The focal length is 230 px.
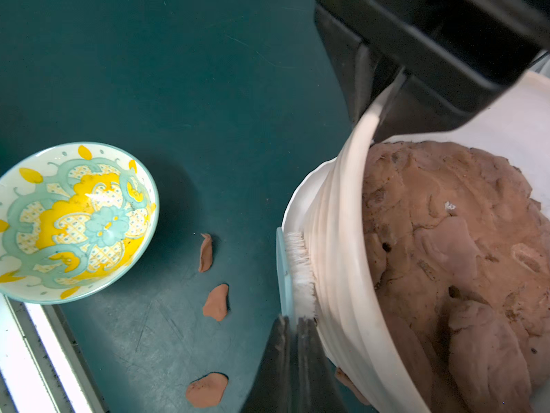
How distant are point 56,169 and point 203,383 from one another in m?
0.231

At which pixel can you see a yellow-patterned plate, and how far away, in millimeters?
[66, 221], 238 millimeters

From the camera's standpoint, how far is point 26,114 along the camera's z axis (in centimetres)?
27.9

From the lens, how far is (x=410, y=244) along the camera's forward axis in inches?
5.66

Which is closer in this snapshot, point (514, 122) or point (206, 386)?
point (514, 122)

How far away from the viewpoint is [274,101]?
1.062 feet

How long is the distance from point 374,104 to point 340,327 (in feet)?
0.280

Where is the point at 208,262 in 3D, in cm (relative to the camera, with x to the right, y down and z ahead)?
(-7.1, 5.5, 25.1)

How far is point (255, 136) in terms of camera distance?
0.304 meters

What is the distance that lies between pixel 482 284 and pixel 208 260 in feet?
0.754

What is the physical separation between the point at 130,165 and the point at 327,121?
24.6cm

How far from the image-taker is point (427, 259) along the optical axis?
14.1cm

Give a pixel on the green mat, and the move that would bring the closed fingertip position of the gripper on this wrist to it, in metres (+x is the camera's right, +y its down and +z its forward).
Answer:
[202,107], offset (-0.099, -0.170, 0.211)

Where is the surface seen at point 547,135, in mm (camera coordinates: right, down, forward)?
(187, -46, 149)

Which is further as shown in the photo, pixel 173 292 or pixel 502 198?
pixel 173 292

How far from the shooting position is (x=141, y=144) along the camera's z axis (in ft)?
0.928

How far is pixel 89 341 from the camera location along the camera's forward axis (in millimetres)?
223

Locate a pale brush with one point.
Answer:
(297, 264)

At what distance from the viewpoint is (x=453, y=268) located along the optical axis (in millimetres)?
140

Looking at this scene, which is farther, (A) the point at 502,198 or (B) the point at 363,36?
(A) the point at 502,198
